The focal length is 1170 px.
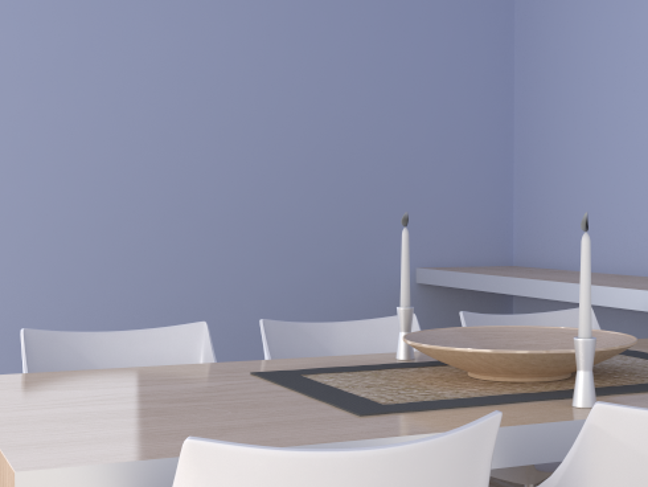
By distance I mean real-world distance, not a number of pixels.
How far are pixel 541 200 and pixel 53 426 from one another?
314 cm

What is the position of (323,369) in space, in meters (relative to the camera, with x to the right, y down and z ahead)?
(0.00, 0.27, 2.56)

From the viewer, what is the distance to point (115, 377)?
2499mm

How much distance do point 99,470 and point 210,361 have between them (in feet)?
4.21

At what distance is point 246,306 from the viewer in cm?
454

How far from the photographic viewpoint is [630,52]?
4.17 meters

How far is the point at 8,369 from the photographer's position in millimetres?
4241

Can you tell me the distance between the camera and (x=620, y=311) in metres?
4.23

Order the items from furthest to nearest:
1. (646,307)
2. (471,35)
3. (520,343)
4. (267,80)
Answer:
(471,35)
(267,80)
(646,307)
(520,343)

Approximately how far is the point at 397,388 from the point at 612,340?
20.8 inches

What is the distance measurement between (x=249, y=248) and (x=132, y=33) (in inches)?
35.0

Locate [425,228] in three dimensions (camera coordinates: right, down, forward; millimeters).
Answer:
(416, -63, 4810)

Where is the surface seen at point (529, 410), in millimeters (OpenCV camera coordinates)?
(357, 292, 2014)

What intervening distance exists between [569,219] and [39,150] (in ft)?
6.52

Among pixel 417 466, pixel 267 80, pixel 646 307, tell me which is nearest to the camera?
pixel 417 466

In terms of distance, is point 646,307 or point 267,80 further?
point 267,80

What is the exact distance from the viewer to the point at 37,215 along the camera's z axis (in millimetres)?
4263

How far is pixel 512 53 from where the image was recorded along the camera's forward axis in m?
4.94

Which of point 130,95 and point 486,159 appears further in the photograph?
point 486,159

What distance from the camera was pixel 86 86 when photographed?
14.2ft

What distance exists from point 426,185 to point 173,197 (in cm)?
104

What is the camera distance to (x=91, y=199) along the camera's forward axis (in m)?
4.33
